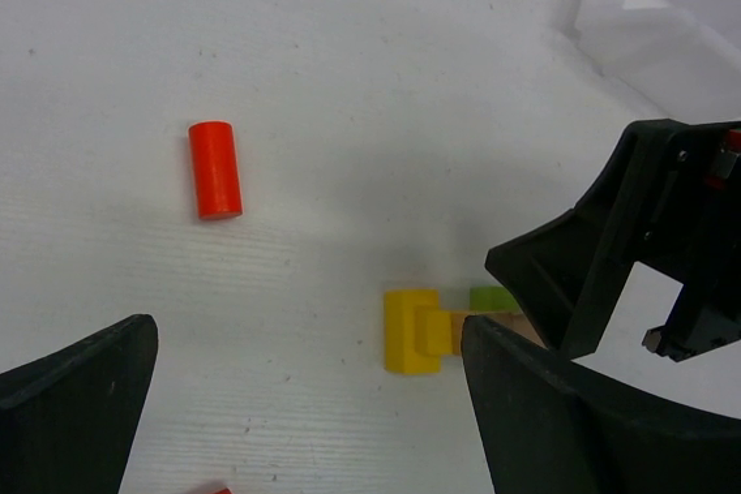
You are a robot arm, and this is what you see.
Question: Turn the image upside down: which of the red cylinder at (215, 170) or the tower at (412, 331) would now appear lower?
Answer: the red cylinder

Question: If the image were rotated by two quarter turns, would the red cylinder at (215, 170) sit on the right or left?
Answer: right

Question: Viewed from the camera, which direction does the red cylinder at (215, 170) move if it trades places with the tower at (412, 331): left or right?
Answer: right

